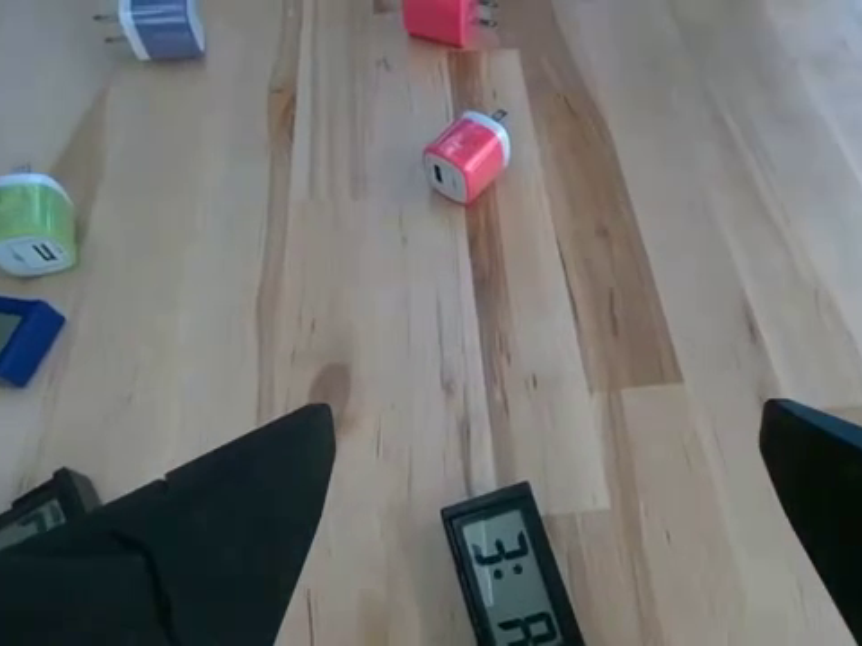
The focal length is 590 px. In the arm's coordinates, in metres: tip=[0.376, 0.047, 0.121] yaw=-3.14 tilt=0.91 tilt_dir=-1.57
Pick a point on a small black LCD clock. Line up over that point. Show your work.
Small black LCD clock: at (519, 609)
Spot straight below the gripper: (533, 545)
Gap right in the picture ≈ -0.005 m
Gap up in the picture ≈ -0.021 m
Picture right, in the arm's axes = (cos(yaw), sin(yaw)) = (cos(-3.14), sin(-3.14)) = (-1.000, -0.002)
Picture up, in the arm's axes = (-sin(yaw), cos(yaw)) = (0.002, -1.000)
Move = gap right · picture right + gap up · picture up = -0.005 · (-1.000, -0.002) + (-0.021) · (0.002, -1.000) = (0.005, 0.021) m
New position = tip + move = (0.376, 0.047) + (0.005, 0.021) = (0.381, 0.068) m
Distance to move = √(0.005² + 0.021²) = 0.022 m
Lined up to begin with (within 0.02 m)? 0.022 ≥ 0.02, so no
